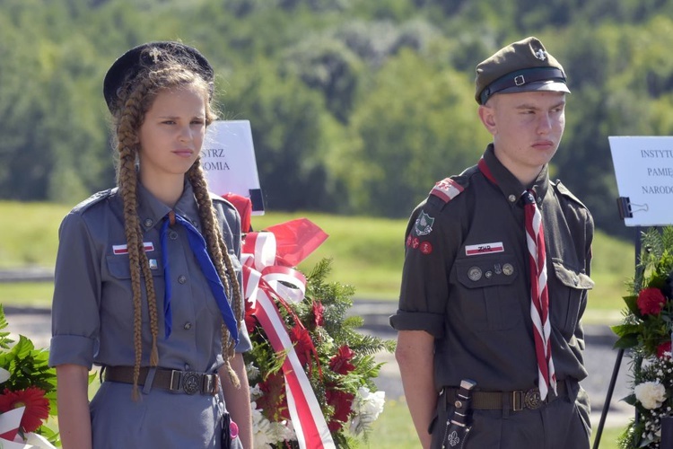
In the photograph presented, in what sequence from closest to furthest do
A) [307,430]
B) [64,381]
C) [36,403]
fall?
[64,381], [36,403], [307,430]

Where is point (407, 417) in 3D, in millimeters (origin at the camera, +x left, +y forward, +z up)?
(-590, 18691, -1593)

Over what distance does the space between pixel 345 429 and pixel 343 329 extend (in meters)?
0.45

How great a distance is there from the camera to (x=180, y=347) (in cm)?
619

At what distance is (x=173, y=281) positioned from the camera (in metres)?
6.25

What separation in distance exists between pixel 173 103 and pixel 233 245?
67 cm

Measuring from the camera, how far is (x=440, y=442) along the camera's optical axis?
710 centimetres

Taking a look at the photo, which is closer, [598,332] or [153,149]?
[153,149]

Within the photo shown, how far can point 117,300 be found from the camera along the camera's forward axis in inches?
241

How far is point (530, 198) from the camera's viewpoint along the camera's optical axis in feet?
23.6

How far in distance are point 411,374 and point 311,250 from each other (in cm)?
241

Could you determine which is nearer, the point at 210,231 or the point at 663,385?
the point at 210,231

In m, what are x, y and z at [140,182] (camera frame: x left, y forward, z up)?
(0.56, 6.46, 0.12)

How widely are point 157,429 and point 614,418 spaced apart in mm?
13272

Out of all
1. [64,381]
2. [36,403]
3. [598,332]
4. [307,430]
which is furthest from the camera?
[598,332]

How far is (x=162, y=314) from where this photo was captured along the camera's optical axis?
243 inches

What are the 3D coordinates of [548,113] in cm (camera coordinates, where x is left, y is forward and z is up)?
(-68, 719, 35)

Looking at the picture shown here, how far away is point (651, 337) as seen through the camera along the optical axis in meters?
9.13

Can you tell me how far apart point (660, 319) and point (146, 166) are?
3.20 metres

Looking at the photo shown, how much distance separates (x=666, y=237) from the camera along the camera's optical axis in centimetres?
937

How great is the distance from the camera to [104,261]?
6.10m

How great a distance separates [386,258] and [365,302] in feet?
107
